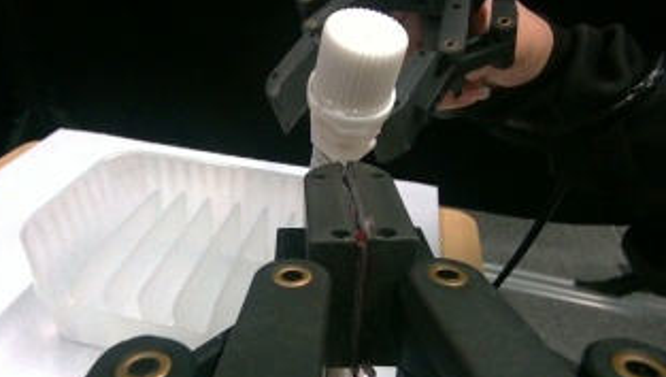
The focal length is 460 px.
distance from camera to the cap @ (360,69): 8.2 centimetres.
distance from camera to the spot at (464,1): 19.6 centimetres.
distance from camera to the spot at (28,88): 129.8 centimetres.
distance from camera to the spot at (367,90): 8.5 centimetres.
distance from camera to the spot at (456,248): 49.7 centimetres.
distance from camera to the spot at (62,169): 51.4 centimetres.
